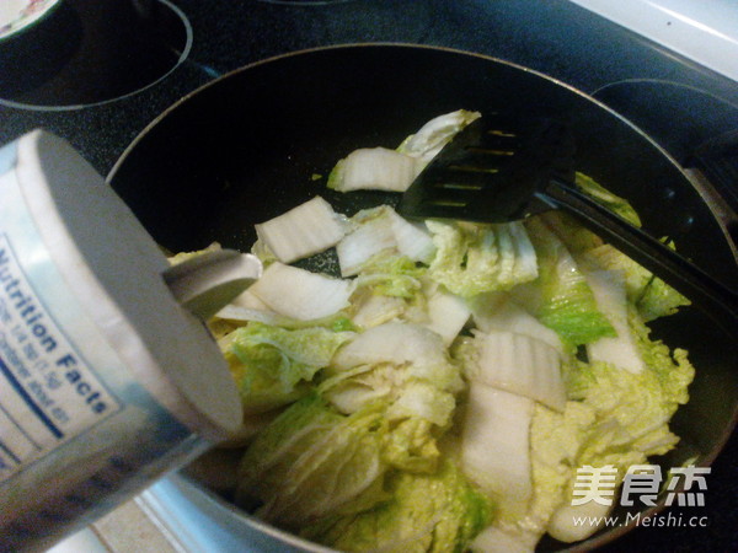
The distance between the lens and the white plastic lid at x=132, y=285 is 18.0 cm.
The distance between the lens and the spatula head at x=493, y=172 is 31.6 cm.
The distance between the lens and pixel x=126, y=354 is 16.8 cm.
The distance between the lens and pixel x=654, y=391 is 30.9 cm.
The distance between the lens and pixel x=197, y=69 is 38.2 cm.
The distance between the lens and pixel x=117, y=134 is 35.8 cm.
